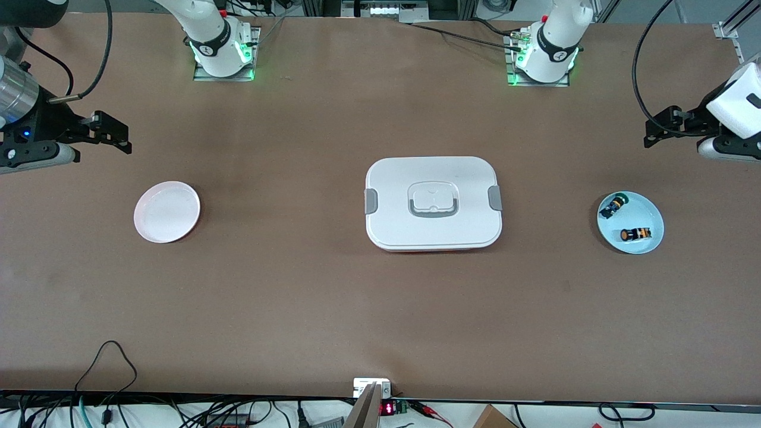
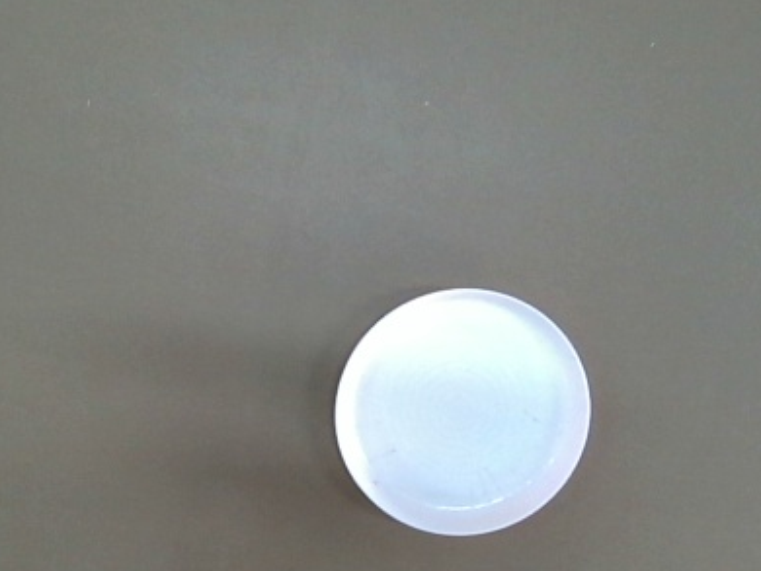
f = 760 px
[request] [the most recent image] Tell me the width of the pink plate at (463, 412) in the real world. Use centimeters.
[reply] Approximately 18.8 centimetres.
